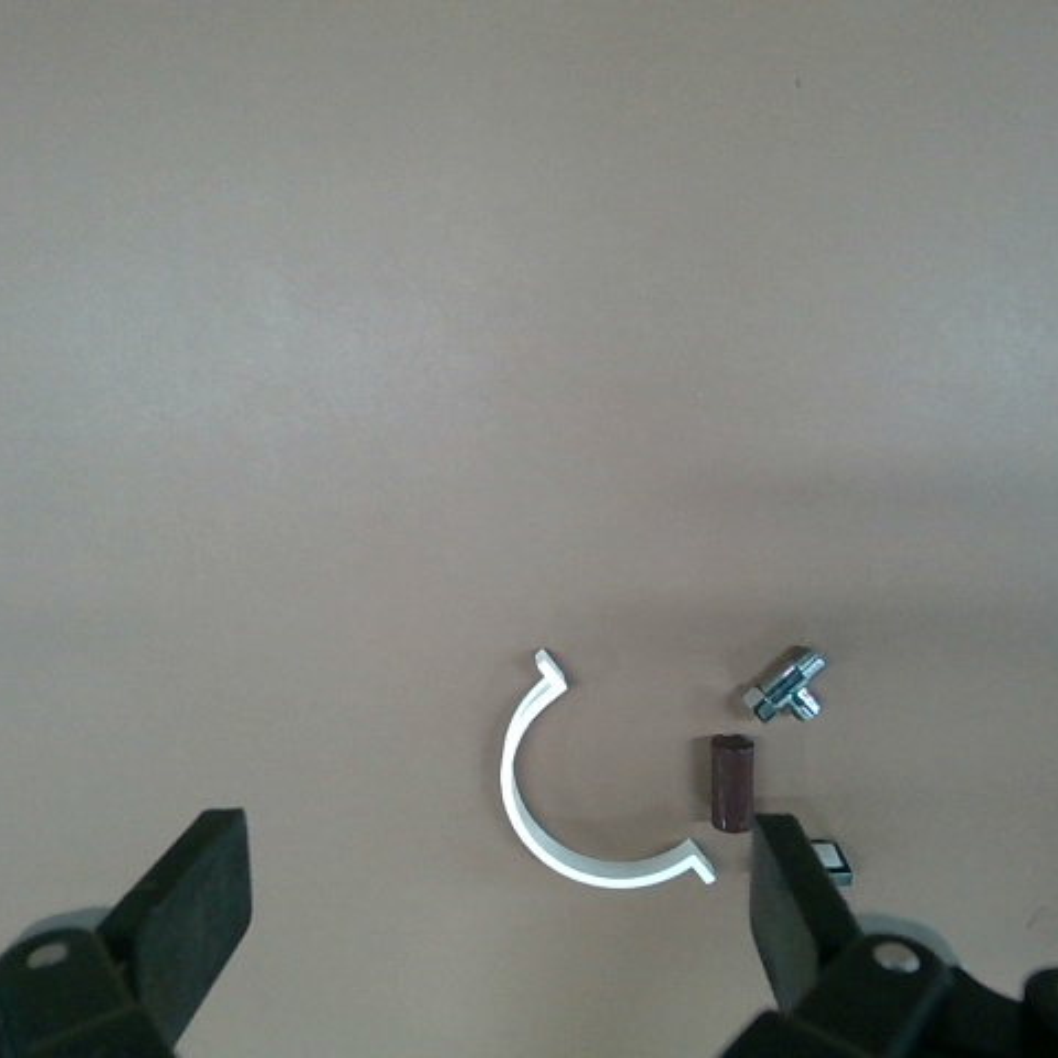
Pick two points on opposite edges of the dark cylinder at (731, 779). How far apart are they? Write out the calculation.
Real span ≈ 6.6 cm
Edge pixels: (731, 735), (731, 832)
Span in pixels = 832 − 735 = 97 px
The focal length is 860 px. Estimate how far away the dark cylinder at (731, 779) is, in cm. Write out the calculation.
Distance = focal length × real span ÷ span in pixels = 860 × 6.6 ÷ 97 = 58.5 cm
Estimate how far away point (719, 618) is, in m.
0.587
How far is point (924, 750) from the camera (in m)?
0.600
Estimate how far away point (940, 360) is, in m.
0.562
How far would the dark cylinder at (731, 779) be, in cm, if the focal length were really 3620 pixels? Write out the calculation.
Distance = focal length × real span ÷ span in pixels = 3620 × 6.6 ÷ 97 = 246.3 cm
